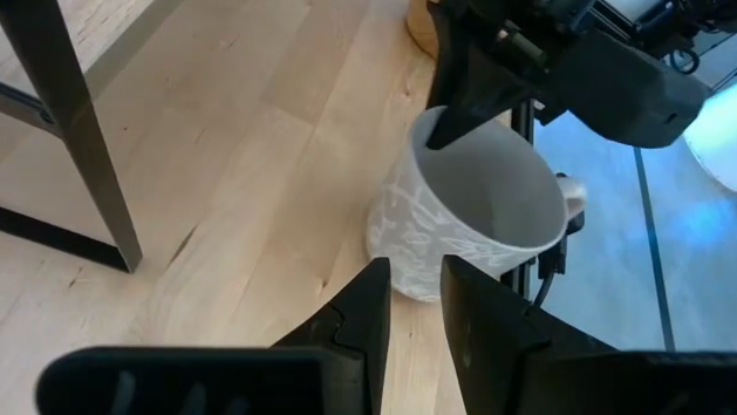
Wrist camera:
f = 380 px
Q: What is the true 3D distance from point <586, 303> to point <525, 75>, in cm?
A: 166.0 cm
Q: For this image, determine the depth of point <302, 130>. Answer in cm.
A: 29.0 cm
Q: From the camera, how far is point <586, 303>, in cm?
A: 155.0 cm
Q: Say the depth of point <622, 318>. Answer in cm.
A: 161.3 cm
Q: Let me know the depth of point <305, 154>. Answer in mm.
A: 283 mm
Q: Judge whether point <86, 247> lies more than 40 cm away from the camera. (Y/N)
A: N
